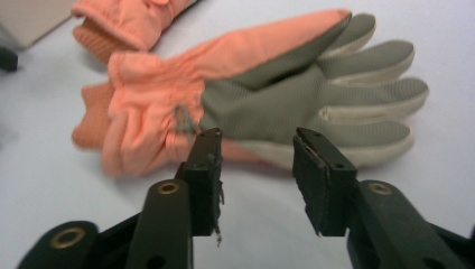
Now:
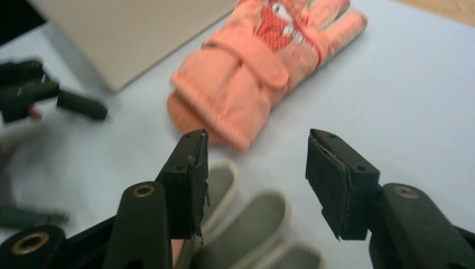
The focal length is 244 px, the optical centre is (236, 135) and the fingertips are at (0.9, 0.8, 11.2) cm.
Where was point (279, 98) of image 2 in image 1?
[167, 16]
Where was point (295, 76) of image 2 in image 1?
[177, 0]
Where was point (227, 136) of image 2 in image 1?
[125, 40]
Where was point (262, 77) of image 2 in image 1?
out of view
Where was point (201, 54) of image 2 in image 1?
out of view
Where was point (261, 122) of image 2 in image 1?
[155, 33]
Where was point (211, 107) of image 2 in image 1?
[107, 18]
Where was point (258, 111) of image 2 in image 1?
[149, 22]
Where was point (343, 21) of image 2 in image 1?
out of view
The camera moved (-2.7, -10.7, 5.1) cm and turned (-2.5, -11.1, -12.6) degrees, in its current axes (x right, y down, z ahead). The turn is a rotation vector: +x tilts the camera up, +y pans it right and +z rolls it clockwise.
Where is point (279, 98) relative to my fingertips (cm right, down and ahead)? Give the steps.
Match in image 1: (167, 16)
Lens distortion: small
Corrected for the turn = (167, 16) rotated by (2.5, 11.1, 12.6) degrees = (243, -1)
Shift in y = -1 − 98 = -99 px
Pixels from centre = -1 − 135 = -136 px
Depth = (focal length × move down − pixels from centre × move ahead) / shift = (244 × (-10.7) − (-136) × 5.1) / (-99) = (-2610.8 − (-693.6)) / (-99) = -1917.2 / (-99) = 19.4 cm
Right of the camera = (x − centre x) × depth / focal length = (279 − 236) × 19.4 / 244 = 3.4 cm
Down from the camera = (y − centre y) × depth / focal length = (98 − 135) × 19.4 / 244 = -2.9 cm
Offset = (right, down, depth) − fingertips = (3.4, -2.9, 19.4) − (0.9, 0.8, 11.2) = (2.5, -3.7, 8.2) cm
Would closing now pinch that exact spot? no
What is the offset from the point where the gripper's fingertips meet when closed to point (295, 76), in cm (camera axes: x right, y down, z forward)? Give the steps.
Match in image 1: (177, 0)
Lens distortion: small
Corrected for the turn = (177, 0) rotated by (2.5, 11.1, 12.6) degrees = (256, -17)
Shift in y = -17 − 76 = -93 px
Pixels from centre = -17 − 135 = -152 px
Depth = (focal length × move down − pixels from centre × move ahead) / shift = (244 × (-10.7) − (-152) × 5.1) / (-93) = (-2610.8 − (-775.2)) / (-93) = -1835.6 / (-93) = 19.7 cm
Right of the camera = (x − centre x) × depth / focal length = (295 − 236) × 19.7 / 244 = 4.8 cm
Down from the camera = (y − centre y) × depth / focal length = (76 − 135) × 19.7 / 244 = -4.8 cm
Offset = (right, down, depth) − fingertips = (4.8, -4.8, 19.7) − (0.9, 0.8, 11.2) = (3.9, -5.6, 8.5) cm
Would closing now pinch that exact spot? no
